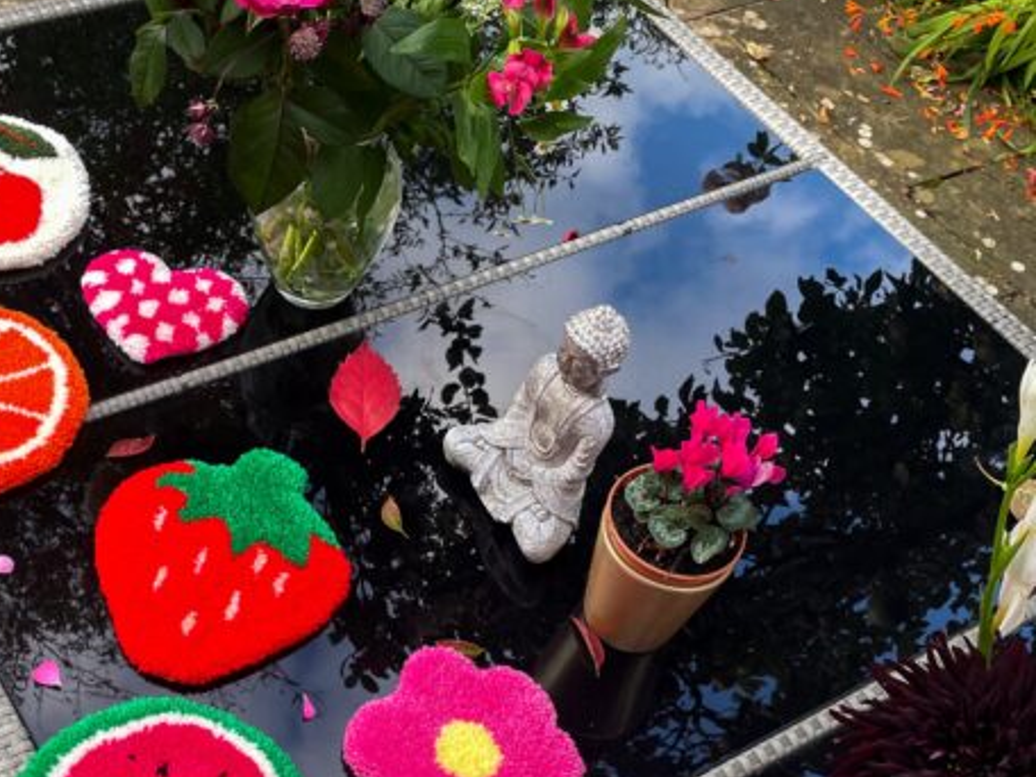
Question: Do you know how wide the glass vase @ 328,241 is? Reply in plain English.
Answer: It measures about 94 millimetres.

Question: How wide does the buddha statue @ 546,437 measure? Reply in plain English.
Answer: Maybe 82 millimetres.

